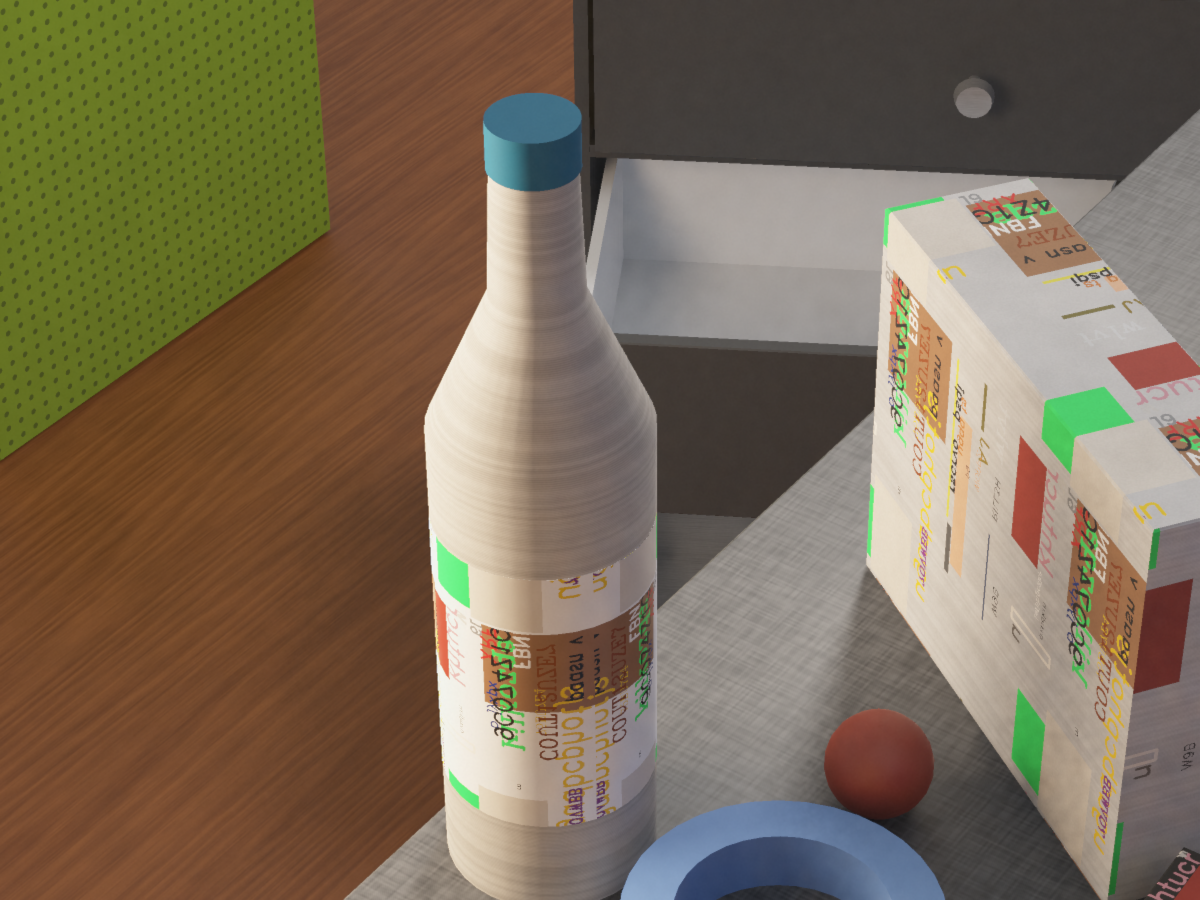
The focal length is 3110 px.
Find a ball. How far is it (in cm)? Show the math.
Position in the image: (879, 764)
Edge pixels: (879, 709), (879, 819)
Apparent span = 819 - 709 = 110 px
True span ≈ 3.9 cm
Distance = focal length × true span / apparent span = 3110 × 3.9 / 110 = 110.3 cm
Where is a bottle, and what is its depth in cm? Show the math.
Position in the image: (543, 546)
Edge pixels: (428, 496), (656, 496)
Apparent span = 656 - 428 = 228 px
True span ≈ 7.5 cm
Distance = focal length × true span / apparent span = 3110 × 7.5 / 228 = 102.3 cm
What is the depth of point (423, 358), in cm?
279.9
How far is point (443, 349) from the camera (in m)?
2.81
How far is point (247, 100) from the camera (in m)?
2.79
